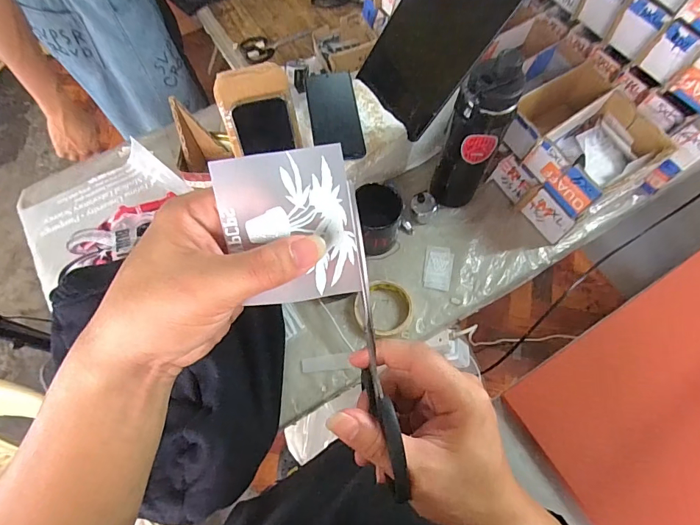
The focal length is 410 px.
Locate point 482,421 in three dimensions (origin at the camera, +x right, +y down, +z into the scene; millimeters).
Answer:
(78, 94, 242)

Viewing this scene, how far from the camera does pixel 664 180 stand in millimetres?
721

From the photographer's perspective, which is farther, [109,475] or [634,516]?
[634,516]

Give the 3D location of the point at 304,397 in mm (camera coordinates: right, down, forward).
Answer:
(-69, 203, 621)

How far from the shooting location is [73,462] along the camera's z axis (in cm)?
22.1

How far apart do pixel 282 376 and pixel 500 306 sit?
1119mm

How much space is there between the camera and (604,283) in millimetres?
1518

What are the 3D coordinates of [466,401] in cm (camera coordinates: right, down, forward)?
(6.8, 8.2, 24.2)

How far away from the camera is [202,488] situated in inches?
18.62

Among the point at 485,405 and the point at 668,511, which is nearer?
the point at 485,405

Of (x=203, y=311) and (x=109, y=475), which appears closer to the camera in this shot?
(x=203, y=311)

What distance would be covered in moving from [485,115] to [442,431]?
1.479ft

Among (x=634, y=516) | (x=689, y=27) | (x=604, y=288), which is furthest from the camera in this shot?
(x=604, y=288)

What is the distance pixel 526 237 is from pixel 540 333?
78.5cm

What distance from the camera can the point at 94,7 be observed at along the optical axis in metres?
0.818

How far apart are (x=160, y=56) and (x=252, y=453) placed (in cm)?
92.1

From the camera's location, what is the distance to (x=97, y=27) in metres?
0.852

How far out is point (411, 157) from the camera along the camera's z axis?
0.760m

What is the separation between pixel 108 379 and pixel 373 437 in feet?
0.462

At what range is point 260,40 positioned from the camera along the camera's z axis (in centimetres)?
94.6

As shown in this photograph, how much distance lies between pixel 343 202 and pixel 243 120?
42.8 cm

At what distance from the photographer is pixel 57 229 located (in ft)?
2.439

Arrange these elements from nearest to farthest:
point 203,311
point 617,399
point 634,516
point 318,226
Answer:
point 203,311, point 318,226, point 634,516, point 617,399
